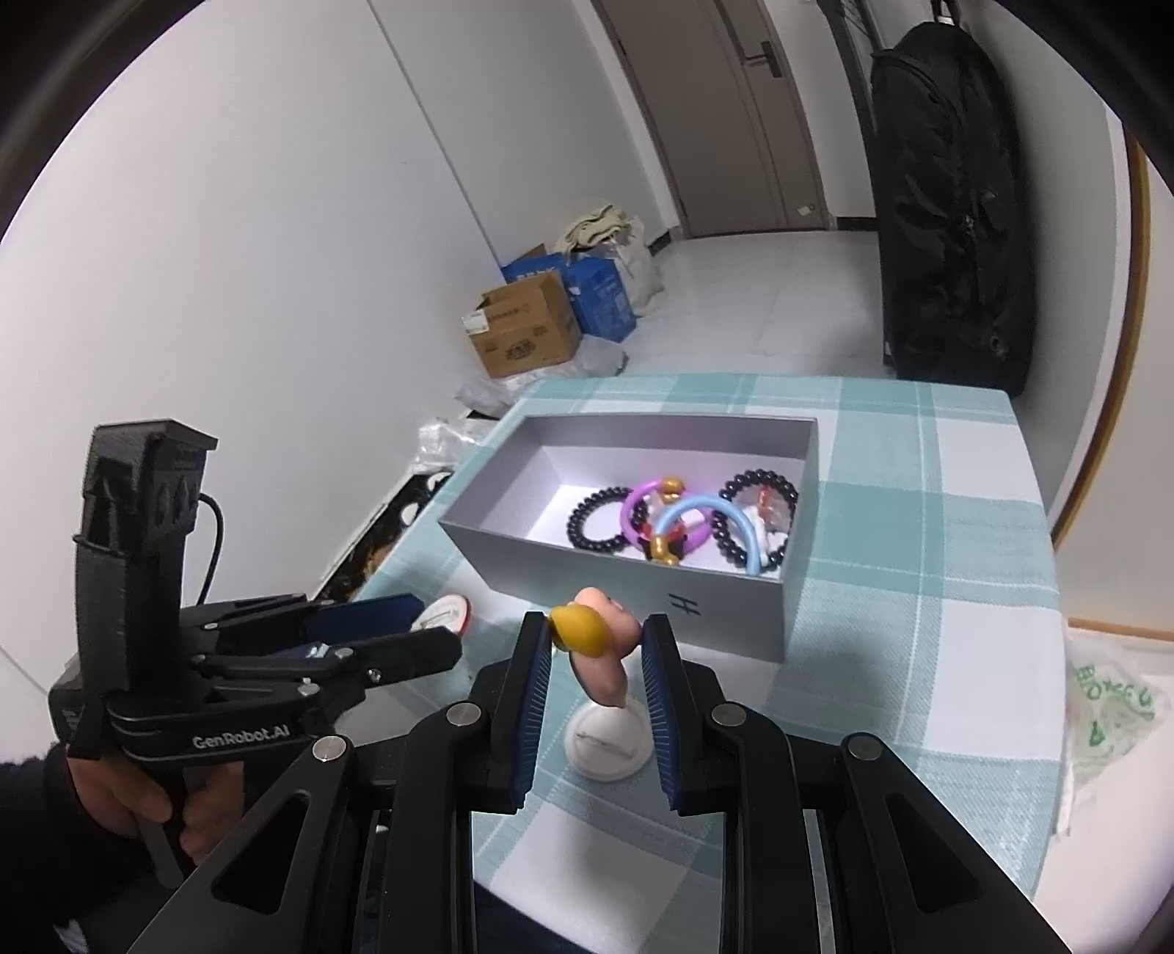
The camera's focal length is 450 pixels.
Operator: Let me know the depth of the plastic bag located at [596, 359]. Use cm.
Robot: 122.1 cm
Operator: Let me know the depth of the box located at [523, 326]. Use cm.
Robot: 112.7 cm
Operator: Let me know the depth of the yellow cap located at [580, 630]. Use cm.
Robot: 11.3 cm
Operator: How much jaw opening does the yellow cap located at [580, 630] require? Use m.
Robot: 0.017 m
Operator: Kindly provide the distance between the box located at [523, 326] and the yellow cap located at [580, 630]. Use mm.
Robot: 1156 mm
